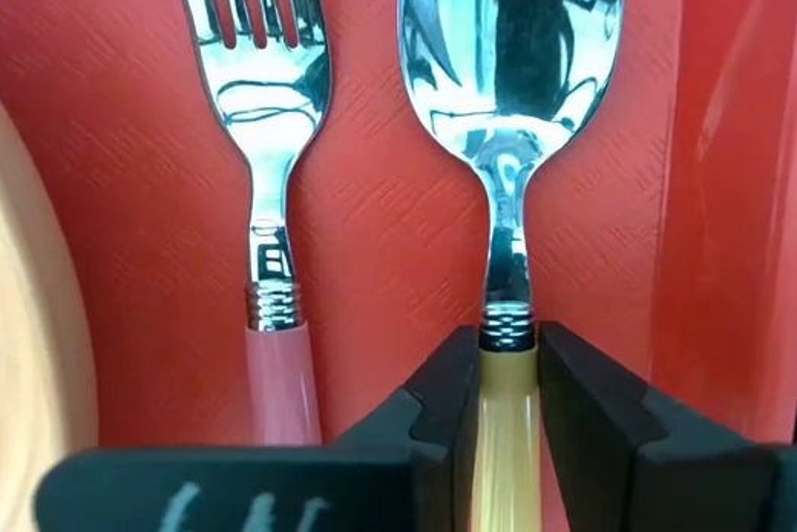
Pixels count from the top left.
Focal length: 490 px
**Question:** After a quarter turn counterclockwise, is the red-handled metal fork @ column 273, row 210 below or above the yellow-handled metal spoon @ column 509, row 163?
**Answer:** Below

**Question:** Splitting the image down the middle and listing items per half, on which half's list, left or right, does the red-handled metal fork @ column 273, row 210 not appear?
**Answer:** Right

